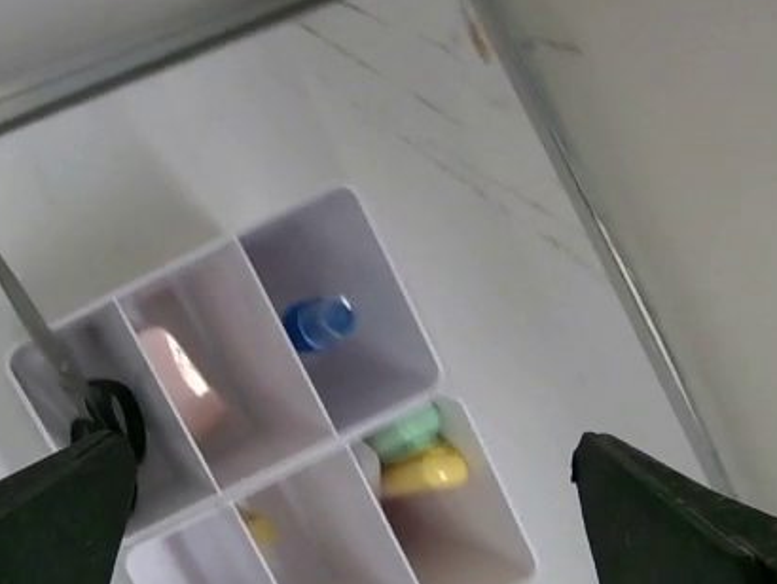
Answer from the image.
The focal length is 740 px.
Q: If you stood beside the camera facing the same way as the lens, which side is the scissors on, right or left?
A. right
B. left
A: B
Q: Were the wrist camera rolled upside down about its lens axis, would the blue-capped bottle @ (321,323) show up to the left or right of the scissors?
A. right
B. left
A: B
